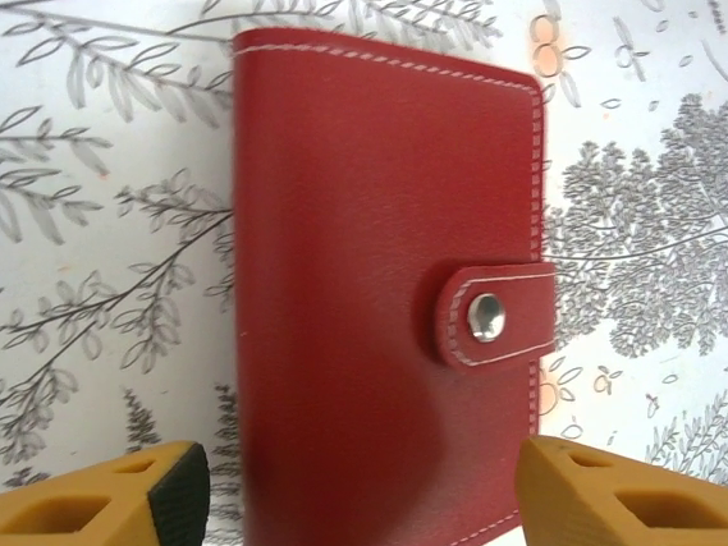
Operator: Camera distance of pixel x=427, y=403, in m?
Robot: The camera is 0.104 m from pixel x=427, y=403.
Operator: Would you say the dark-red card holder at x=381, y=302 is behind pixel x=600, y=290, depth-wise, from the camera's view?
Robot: No.
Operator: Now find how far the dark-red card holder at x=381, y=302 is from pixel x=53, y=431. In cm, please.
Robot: Roughly 6.7 cm.
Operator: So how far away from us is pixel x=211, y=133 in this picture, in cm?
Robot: It's 10.2 cm away.
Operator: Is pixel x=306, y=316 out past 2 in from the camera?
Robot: Yes.
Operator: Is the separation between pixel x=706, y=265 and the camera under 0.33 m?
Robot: Yes.
